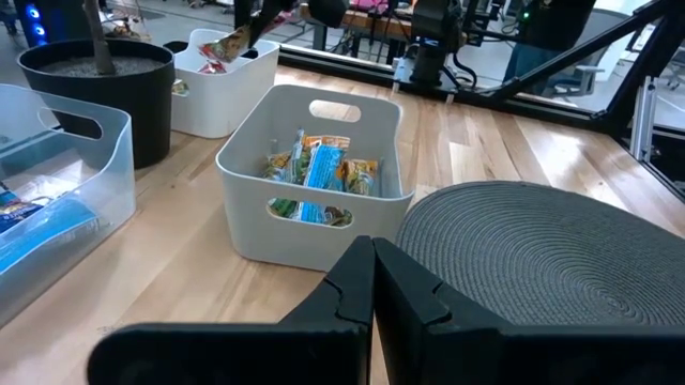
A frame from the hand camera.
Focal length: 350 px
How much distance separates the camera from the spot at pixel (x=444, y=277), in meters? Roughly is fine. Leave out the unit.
0.29

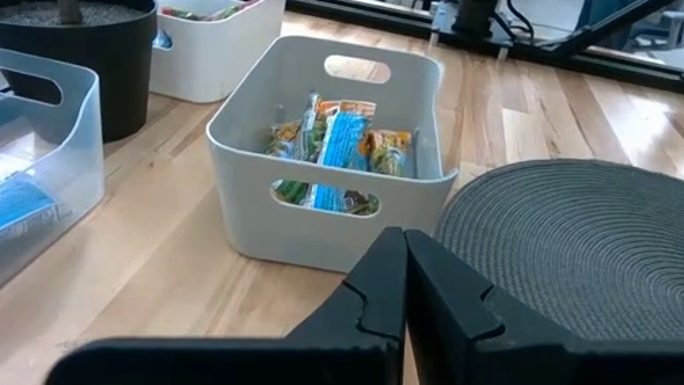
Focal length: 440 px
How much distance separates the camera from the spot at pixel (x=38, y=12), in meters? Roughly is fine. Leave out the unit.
0.35

